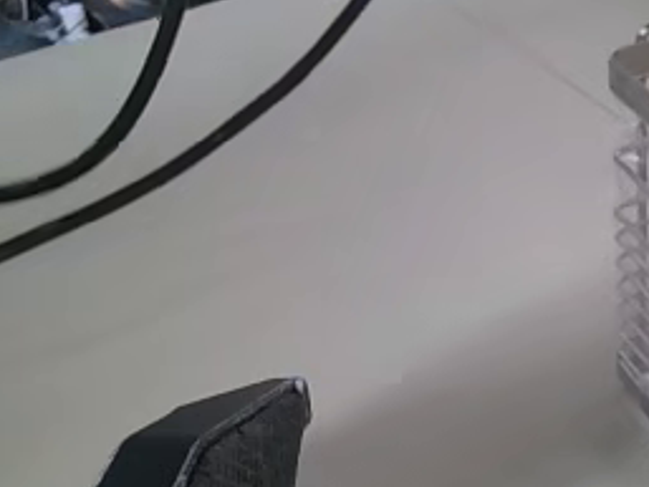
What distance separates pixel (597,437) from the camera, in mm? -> Maybe 348 mm.
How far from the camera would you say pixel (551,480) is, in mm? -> Roughly 336 mm from the viewpoint.
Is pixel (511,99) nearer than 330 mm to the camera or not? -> no
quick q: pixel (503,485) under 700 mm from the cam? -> yes
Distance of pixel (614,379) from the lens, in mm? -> The depth is 371 mm.
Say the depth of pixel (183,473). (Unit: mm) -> Close to 73 mm.
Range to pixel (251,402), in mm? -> Maybe 87 mm.
